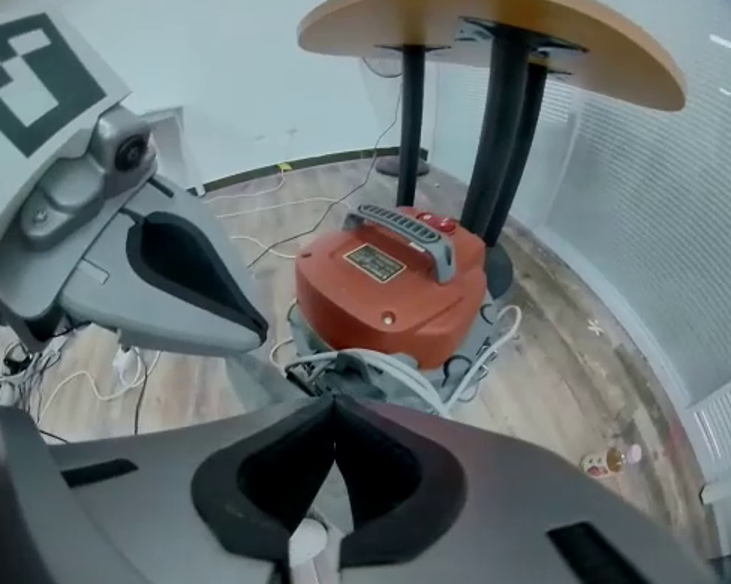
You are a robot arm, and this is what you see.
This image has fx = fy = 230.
Along the viewing direction, how far away is the red vacuum cleaner seen at <390, 282>? [cm] Format: JSON
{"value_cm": 22.5}
Do you think the white hose seen at <414, 382> or the point at <508, 147> is closer to the camera? Format: JSON
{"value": "white hose seen at <414, 382>"}
How far away does the point at <541, 318> sit from the point where this was shot? [cm] Format: JSON
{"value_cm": 72.2}
Estimate depth: the point at <238, 328>. [cm] Format: JSON
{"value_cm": 10.7}
